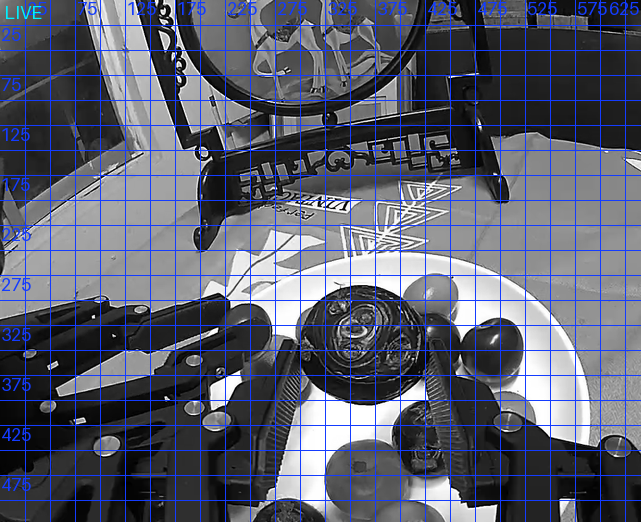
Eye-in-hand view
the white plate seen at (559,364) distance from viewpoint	7.1 in
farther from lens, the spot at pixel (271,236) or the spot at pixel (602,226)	the spot at pixel (271,236)
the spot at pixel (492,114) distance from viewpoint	39.3 in
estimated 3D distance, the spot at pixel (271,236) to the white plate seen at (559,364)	13.6 in
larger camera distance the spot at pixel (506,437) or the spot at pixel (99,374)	the spot at pixel (99,374)
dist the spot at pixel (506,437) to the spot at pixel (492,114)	45.2 in
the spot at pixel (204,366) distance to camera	5.4 in
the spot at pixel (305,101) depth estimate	17.0 in
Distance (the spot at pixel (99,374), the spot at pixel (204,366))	10.7 in
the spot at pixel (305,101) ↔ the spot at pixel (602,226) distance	14.3 in
